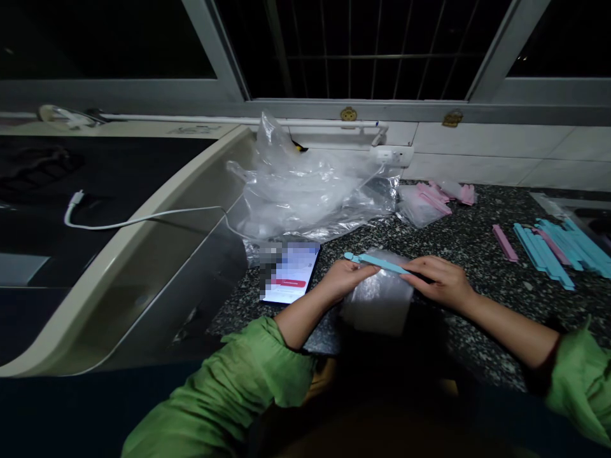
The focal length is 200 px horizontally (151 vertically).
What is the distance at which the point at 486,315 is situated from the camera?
0.755 feet

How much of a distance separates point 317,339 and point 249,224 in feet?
1.105

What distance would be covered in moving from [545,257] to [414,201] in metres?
0.299

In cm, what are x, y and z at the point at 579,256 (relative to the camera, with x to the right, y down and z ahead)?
(52.8, 7.2, 30.0)

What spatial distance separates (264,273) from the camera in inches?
15.83

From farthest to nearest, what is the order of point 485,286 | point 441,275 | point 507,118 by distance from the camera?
point 507,118
point 485,286
point 441,275

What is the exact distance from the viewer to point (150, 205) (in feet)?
0.998

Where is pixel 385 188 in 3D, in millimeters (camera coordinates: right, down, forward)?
(193, -130, 458)

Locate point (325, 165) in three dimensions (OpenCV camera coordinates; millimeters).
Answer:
(64, -254, 597)

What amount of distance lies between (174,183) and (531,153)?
2.535ft

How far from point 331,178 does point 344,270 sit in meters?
0.319

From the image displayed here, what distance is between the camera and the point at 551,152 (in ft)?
1.293

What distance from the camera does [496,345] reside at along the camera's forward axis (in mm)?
241

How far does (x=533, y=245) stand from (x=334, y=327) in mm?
447

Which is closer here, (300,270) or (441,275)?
(441,275)

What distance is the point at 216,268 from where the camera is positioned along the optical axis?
42.2 centimetres

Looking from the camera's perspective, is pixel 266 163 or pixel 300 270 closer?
pixel 300 270

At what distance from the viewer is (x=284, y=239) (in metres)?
0.455

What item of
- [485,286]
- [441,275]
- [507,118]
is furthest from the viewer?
[507,118]

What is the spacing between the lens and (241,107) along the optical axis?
0.560 metres

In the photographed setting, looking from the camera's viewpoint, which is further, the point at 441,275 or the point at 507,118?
the point at 507,118

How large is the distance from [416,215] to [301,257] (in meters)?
0.303

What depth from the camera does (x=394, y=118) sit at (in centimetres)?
44.8
